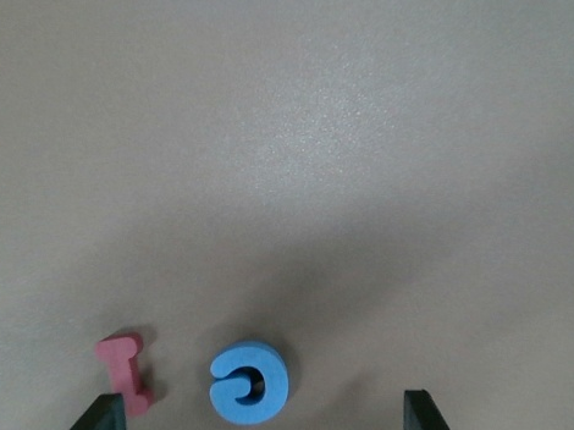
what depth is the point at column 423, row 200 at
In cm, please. 19.0 centimeters
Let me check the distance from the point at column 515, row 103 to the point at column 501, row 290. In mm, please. 76 millimeters
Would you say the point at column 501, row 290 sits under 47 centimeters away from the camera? Yes
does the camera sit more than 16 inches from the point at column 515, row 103 No
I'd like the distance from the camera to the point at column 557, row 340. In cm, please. 19.1 centimeters
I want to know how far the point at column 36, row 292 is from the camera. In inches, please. 7.5 inches
